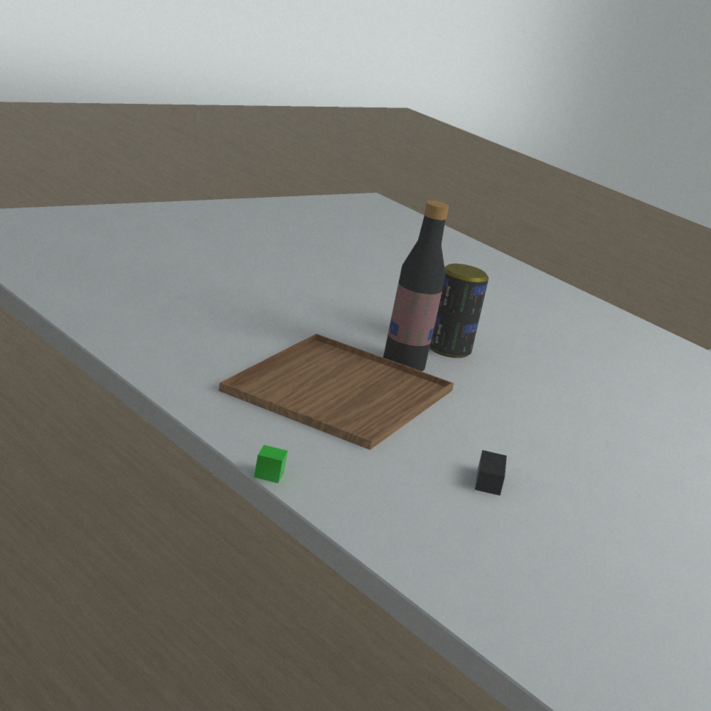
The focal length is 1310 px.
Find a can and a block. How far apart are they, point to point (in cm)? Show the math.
Can: at (458, 311), depth ≈ 184.0 cm
Block: at (490, 473), depth ≈ 148.3 cm
Gap across the image ≈ 19.5 cm
Depth gap = 184.0 - 148.3 = 35.7 cm
Distance = sqrt(gap across the image^2 + depth gap^2) = sqrt(19.5^2 + 35.7^2) = 40.7 cm
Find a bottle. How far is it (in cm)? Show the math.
Position in the image: (419, 293)
Opposite edges: (403, 364), (438, 201)
Span in the image = sqrt((438 - 403)^2 + (364 - 201)^2) = 167 px
Physical span ≈ 22.6 cm
Distance from the camera = focal length * physical span / span in the image = 1310 * 22.6 / 167 = 177.3 cm
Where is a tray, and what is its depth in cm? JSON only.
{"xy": [338, 389], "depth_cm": 168.0}
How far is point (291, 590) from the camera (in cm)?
270.8
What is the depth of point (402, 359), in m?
1.780
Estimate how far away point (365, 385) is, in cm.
171.2
